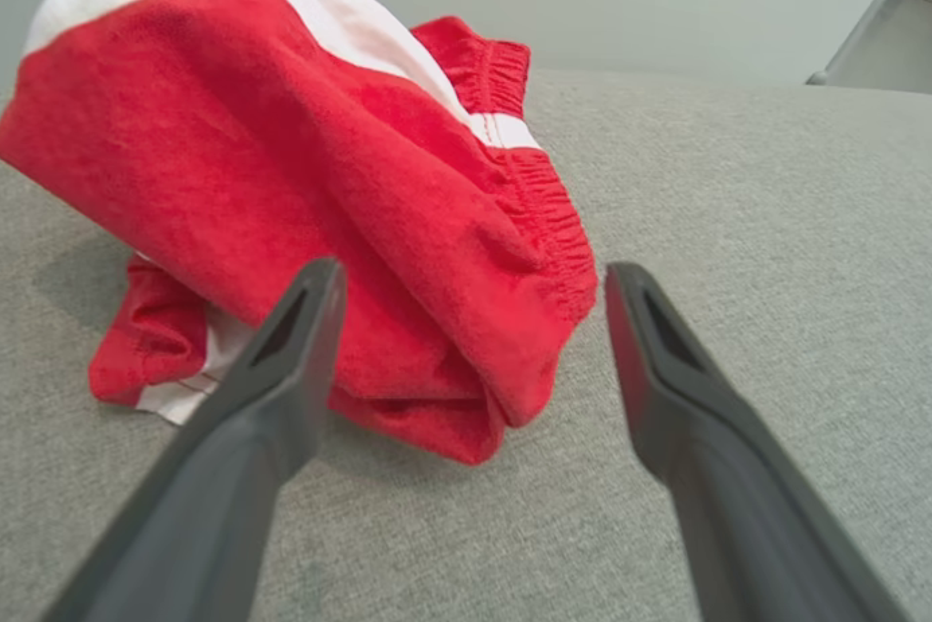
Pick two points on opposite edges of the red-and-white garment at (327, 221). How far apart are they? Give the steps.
Actual size: about 16.8 cm
Edge pixels: (10, 103), (582, 316)
Size in pixels = sqrt((582 - 10)^2 + (316 - 103)^2) = 610 px
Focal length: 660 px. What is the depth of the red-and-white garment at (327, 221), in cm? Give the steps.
Distance = focal length * actual size / size in pixels = 660 * 16.8 / 610 = 18.2 cm
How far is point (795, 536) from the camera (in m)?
0.063
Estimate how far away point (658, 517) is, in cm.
21.2
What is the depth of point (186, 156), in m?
0.171
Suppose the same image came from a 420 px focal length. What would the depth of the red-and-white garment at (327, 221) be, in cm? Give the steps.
Distance = focal length * actual size / size in pixels = 420 * 16.8 / 610 = 11.6 cm
